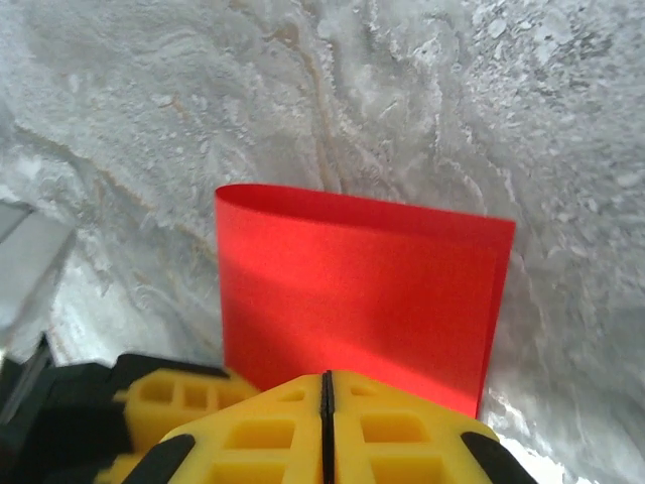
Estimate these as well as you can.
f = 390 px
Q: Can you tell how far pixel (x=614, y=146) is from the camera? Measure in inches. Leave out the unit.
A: 3.3
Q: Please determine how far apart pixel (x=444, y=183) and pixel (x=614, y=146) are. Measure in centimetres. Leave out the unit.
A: 3.7
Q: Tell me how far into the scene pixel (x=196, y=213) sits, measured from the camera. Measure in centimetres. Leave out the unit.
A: 16.4
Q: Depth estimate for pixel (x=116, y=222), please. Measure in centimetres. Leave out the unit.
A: 20.1
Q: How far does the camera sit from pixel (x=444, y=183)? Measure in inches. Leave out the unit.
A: 4.1
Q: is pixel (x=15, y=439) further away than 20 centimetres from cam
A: nope
